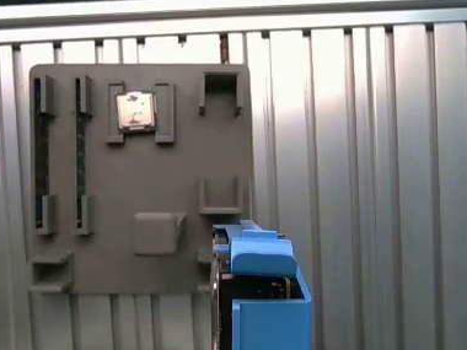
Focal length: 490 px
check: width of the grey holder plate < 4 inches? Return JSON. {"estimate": false}
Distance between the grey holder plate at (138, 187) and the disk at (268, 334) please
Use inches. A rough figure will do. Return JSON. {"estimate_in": 14}
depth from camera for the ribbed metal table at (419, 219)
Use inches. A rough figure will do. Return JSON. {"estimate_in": 19}
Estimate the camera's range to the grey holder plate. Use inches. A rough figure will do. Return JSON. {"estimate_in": 18}
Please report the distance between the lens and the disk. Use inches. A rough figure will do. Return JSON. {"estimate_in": 4}
